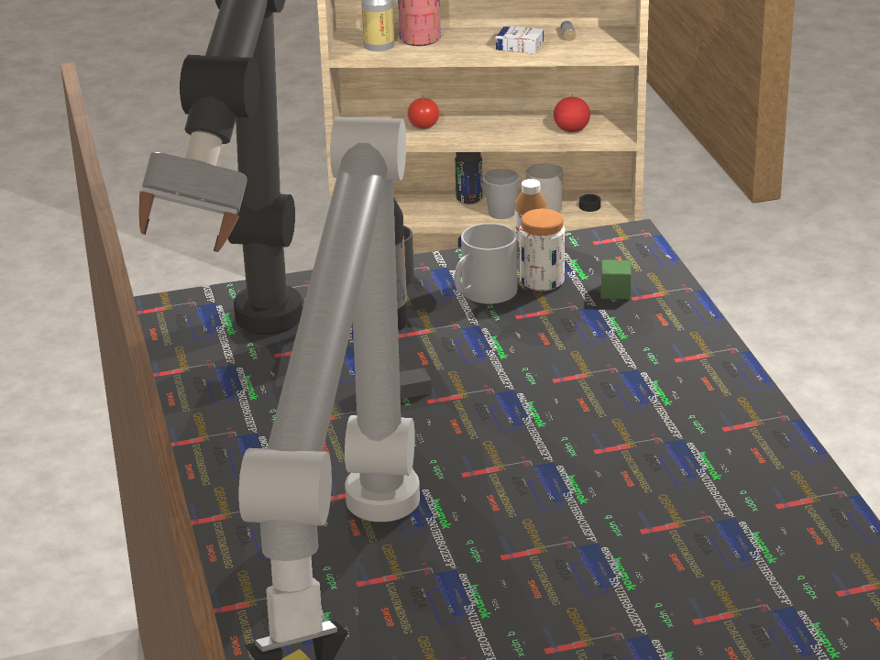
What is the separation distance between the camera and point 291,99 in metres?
5.354

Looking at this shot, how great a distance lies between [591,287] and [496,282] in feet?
0.531

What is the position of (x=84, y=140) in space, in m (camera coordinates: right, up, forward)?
(-0.485, 0.259, 2.665)

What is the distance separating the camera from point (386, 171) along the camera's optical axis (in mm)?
2337

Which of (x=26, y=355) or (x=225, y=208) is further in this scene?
(x=26, y=355)

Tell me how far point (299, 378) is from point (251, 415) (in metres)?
0.749

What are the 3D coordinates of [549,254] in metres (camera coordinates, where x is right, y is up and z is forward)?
(0.171, 0.118, 3.044)

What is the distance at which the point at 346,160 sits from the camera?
232.2cm

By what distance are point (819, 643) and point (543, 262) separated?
904 mm

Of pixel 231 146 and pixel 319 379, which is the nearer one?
pixel 319 379

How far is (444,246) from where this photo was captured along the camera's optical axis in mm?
4475

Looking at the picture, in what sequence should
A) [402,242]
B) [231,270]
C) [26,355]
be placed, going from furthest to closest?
[231,270]
[26,355]
[402,242]

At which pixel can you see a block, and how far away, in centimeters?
(616,280), 303.7 centimeters

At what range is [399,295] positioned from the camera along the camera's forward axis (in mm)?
2961

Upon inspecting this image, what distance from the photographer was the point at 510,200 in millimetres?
4248

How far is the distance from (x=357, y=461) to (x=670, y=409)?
1.658 feet

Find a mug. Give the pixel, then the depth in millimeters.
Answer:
(488, 263), 3017 millimeters

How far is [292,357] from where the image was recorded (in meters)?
2.102

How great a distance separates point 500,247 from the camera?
3.093 metres
